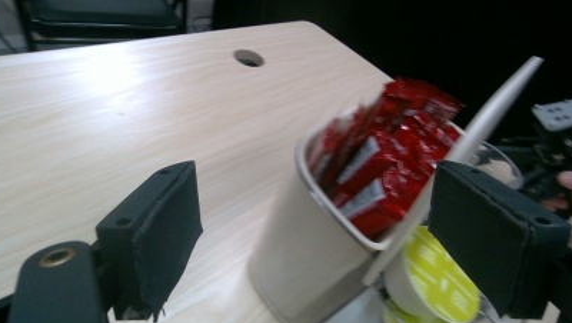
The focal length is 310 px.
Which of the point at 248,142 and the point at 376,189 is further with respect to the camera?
the point at 248,142

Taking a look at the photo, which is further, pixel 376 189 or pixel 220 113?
pixel 220 113

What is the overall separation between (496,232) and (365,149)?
120 millimetres

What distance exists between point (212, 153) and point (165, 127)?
5.9cm

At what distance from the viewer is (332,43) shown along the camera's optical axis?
62.2cm

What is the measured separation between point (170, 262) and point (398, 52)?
1037mm

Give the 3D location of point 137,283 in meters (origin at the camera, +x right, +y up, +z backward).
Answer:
(-0.031, -0.025, -0.064)

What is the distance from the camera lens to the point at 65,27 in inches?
31.07

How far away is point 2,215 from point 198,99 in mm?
217

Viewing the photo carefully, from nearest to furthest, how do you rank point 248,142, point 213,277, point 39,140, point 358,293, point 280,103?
point 358,293 → point 213,277 → point 39,140 → point 248,142 → point 280,103

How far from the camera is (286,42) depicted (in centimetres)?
56.0

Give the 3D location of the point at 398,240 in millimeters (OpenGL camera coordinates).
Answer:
(47, -33, -131)

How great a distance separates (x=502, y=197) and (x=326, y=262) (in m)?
0.117

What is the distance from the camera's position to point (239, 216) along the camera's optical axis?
0.290m

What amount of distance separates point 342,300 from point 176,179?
5.01 inches

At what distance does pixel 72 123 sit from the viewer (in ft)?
0.974

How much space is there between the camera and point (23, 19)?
30.28 inches

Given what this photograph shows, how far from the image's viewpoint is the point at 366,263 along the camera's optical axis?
0.479ft

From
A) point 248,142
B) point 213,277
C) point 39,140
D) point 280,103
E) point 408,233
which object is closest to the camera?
point 408,233

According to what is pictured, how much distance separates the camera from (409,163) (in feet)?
0.572

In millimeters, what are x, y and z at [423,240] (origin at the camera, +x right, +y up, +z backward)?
(79, -46, -179)

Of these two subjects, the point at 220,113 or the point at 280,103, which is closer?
the point at 220,113

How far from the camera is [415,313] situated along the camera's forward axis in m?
0.173
